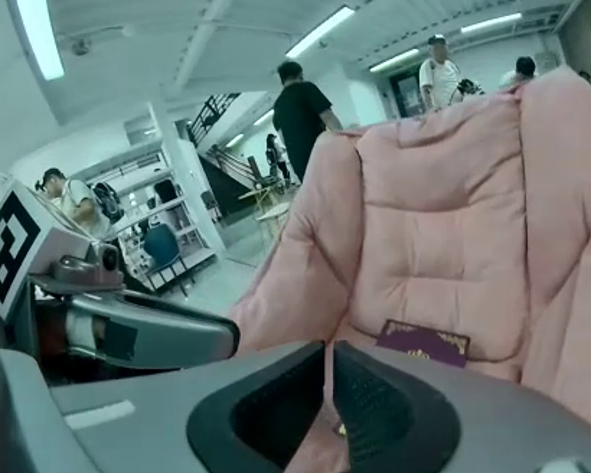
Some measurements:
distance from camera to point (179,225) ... 336.6 centimetres
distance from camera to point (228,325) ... 13.9 centimetres
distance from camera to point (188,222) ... 342.3 centimetres
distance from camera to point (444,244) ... 35.7 centimetres
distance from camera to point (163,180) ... 308.5 centimetres
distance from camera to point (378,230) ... 46.0 centimetres
